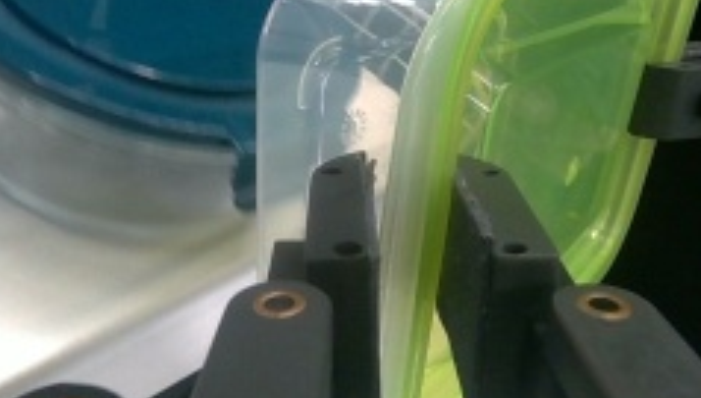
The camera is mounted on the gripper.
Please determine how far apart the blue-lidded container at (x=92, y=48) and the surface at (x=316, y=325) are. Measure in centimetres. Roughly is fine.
I get 14cm.
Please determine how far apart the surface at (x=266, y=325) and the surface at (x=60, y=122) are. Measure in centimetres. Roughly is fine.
I get 12cm.
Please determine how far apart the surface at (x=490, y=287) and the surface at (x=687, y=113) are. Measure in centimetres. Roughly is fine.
I get 15cm.
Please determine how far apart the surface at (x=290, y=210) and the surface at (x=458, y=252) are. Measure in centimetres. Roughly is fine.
I get 7cm.
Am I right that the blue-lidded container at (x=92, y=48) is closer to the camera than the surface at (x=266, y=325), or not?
no
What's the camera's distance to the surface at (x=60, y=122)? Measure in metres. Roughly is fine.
Roughly 0.17m.
